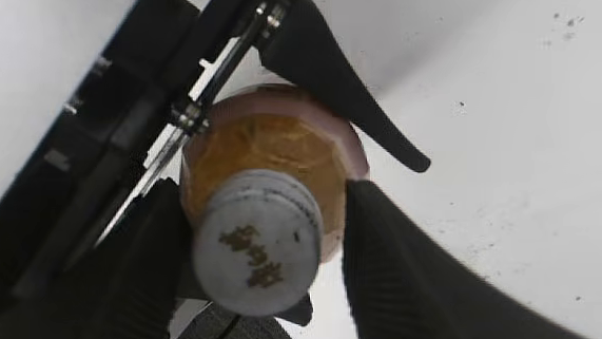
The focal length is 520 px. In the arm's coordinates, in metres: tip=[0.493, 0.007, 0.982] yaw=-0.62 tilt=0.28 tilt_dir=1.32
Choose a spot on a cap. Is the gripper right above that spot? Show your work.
Cap: at (256, 243)
Where the gripper would land: (262, 223)
Gap right in the picture ≈ 0.000 m
Gap up in the picture ≈ -0.001 m
Picture right, in the arm's axes = (cos(yaw), sin(yaw)) = (cos(-0.62), sin(-0.62)) = (0.814, -0.581)
Picture up, in the arm's axes = (-sin(yaw), cos(yaw)) = (0.581, 0.814)
Move = gap right × picture right + gap up × picture up = 0.000 × (0.814, -0.581) + (-0.001) × (0.581, 0.814) = (-0.001, -0.001) m
New position = tip + move = (0.493, 0.007) + (-0.001, -0.001) = (0.492, 0.006) m
Distance to move = √((-0.001)² + (-0.001)²) = 0.001 m
Lined up (within 0.02 m)? 0.001 < 0.02, so yes
